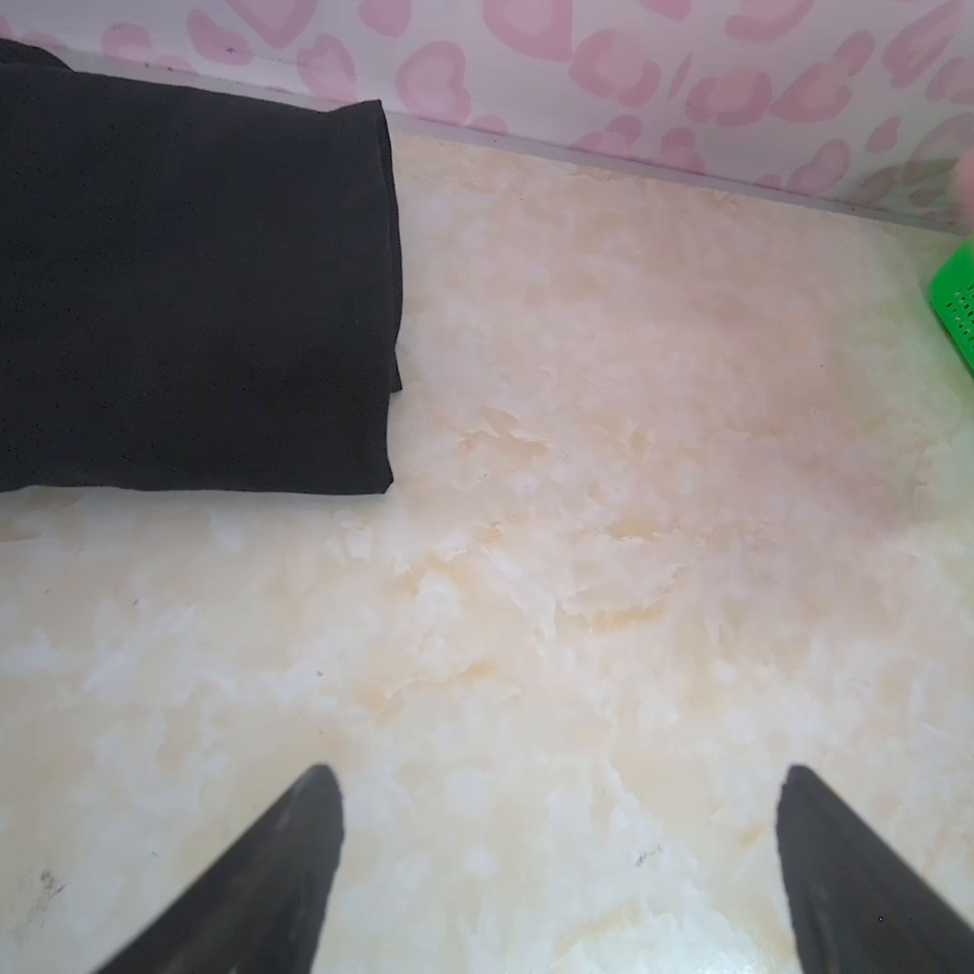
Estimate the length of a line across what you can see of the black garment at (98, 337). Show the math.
Actual size ≈ 20.9 cm
Opposite edges: (98, 75), (98, 484)
Apparent size = 484 − 75 = 409 px
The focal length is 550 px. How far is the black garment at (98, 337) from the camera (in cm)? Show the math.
Depth = focal length × actual size / apparent size = 550 × 20.9 / 409 = 28.1 cm
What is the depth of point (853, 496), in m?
0.42
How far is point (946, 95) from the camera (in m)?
0.49
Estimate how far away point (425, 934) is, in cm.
25.3
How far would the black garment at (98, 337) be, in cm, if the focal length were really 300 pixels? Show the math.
Depth = focal length × actual size / apparent size = 300 × 20.9 / 409 = 15.3 cm
